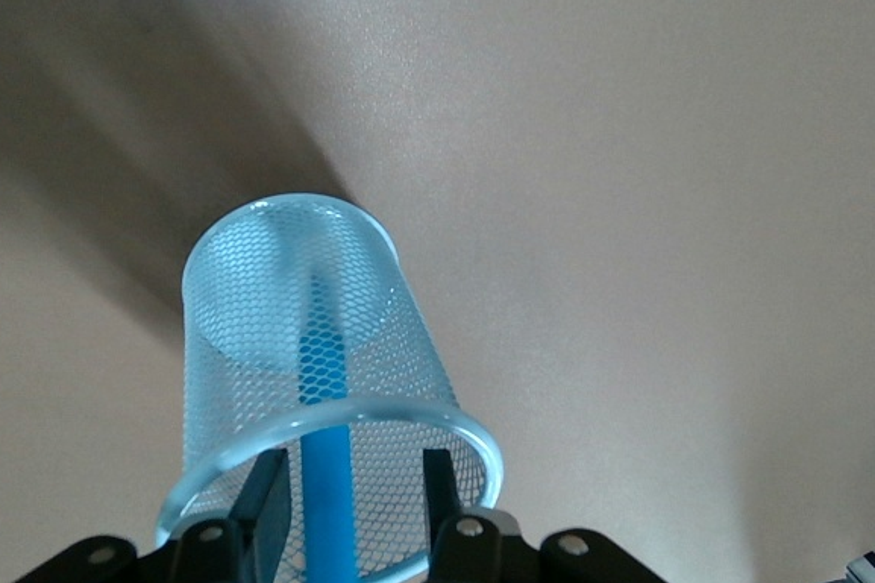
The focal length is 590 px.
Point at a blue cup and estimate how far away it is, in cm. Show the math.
Pixel: (302, 357)
Edge pixels: (184, 465), (429, 338)
Span in pixels = √((429 − 184)² + (465 − 338)²) = 276 px
Actual span ≈ 6.7 cm
Distance = focal length × actual span ÷ span in pixels = 590 × 6.7 ÷ 276 = 14.3 cm
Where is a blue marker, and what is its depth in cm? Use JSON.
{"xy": [322, 509], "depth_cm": 14.5}
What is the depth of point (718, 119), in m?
0.22
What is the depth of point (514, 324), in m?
0.26
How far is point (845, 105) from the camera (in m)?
0.23
